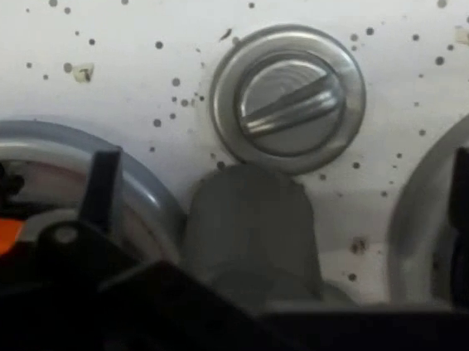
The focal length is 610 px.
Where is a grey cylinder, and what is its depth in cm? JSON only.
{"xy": [251, 256], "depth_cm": 17.3}
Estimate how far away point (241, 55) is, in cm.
21.2
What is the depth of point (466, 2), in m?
0.21
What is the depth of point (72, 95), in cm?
22.2
